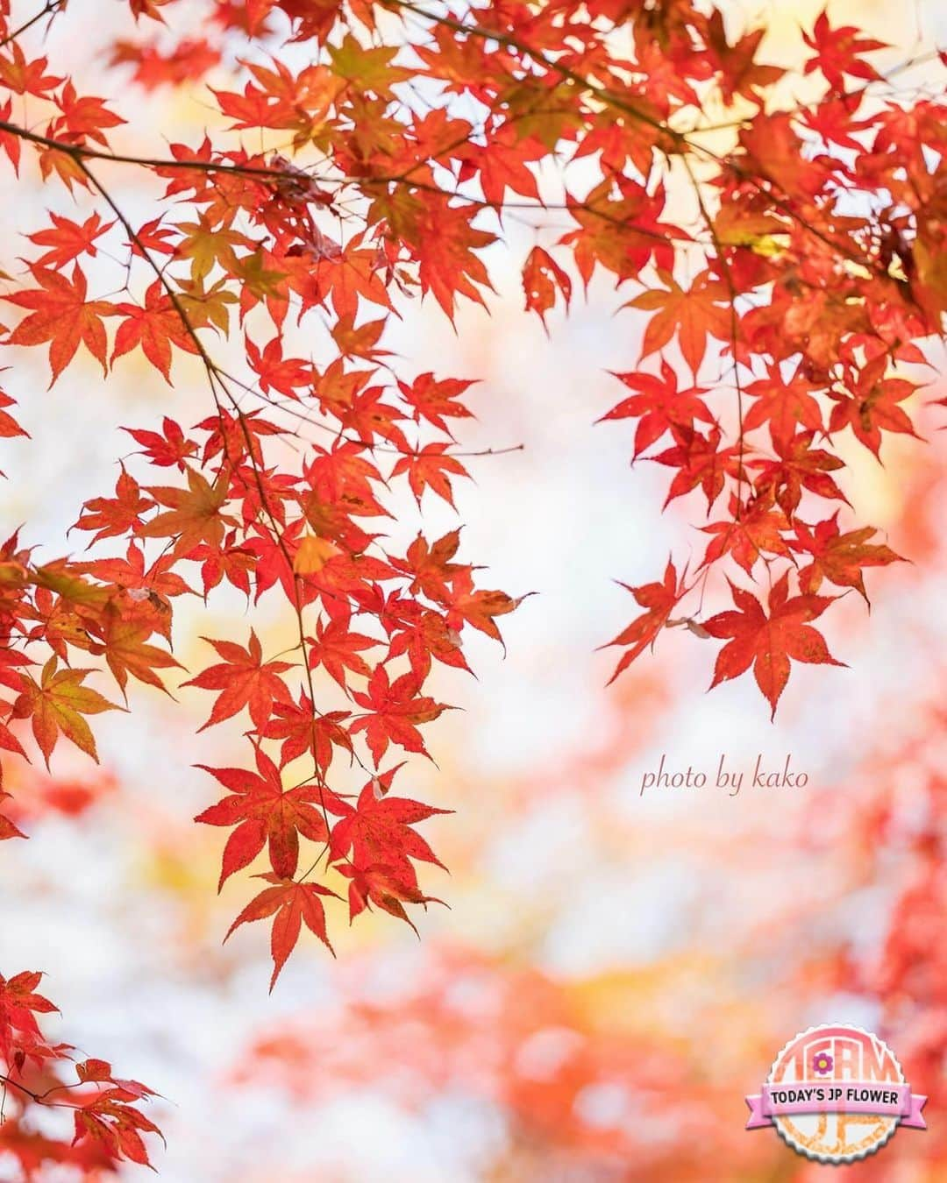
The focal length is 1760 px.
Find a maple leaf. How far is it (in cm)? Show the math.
Pixel: (770, 636)
Endpoints: (714, 668), (834, 601)
Apparent size = sqrt((834 - 714)^2 + (668 - 601)^2) = 137 px
Physical size: about 5.5 cm
Depth = focal length * physical size / apparent size = 1760 * 5.5 / 137 = 70.7 cm
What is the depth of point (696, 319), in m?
0.69
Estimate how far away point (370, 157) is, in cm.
70.5
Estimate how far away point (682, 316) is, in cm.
69.1
